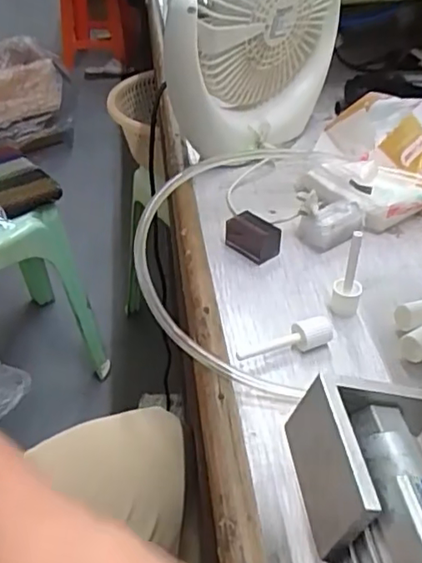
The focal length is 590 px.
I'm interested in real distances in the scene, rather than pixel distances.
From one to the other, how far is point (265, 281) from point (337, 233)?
0.070 metres

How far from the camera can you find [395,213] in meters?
0.480

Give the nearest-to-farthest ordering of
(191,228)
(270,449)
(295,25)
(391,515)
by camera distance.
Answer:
(391,515)
(270,449)
(191,228)
(295,25)

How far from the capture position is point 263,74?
1.849 ft

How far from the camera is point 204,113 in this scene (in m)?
0.557

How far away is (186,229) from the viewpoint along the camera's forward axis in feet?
1.557

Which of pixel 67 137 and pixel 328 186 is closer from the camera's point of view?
pixel 328 186

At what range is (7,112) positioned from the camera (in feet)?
6.678

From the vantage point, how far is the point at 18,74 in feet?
6.742

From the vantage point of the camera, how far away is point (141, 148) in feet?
3.560

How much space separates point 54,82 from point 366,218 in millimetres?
1849

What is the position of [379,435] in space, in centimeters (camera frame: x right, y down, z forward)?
(6.7, 6.2, 24.2)

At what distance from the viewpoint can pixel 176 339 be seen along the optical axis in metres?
0.369

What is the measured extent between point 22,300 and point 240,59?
1.141 m

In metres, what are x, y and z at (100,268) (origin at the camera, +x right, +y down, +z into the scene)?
(-0.380, -0.046, 1.995)

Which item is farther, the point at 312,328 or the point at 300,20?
the point at 300,20

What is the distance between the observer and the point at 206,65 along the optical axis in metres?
0.515

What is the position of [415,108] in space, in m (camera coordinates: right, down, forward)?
(0.182, -0.155, 0.533)

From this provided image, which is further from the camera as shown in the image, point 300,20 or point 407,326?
point 300,20

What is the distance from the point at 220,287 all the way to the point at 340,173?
0.477 ft

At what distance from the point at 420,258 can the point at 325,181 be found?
10.1 cm

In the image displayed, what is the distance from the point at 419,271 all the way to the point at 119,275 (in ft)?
5.361

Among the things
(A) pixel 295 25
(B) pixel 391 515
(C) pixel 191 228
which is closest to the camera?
(B) pixel 391 515
